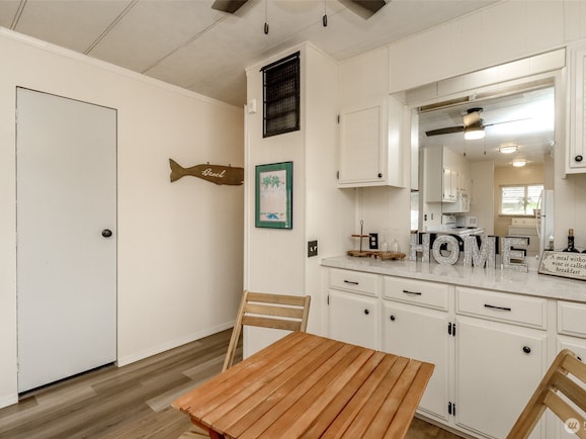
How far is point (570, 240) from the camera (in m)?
1.798
